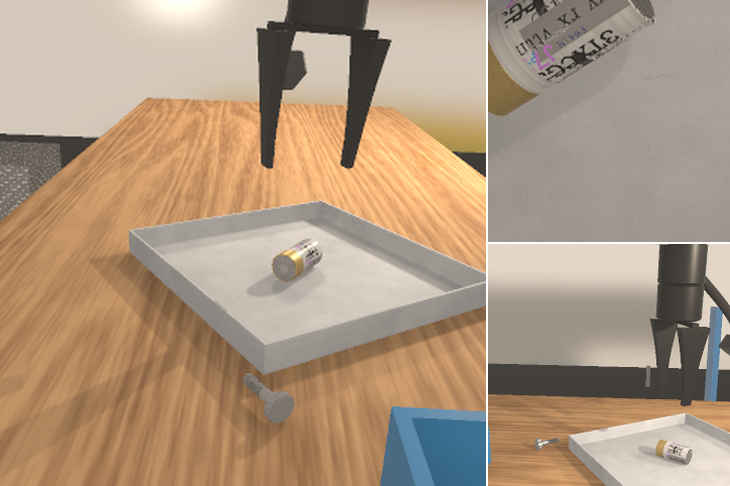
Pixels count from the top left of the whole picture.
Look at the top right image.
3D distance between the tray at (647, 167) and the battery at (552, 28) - 7.5 cm
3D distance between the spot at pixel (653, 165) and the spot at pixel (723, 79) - 3.9 cm
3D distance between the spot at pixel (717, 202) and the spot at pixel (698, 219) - 1.0 cm
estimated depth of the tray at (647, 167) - 21.1 cm
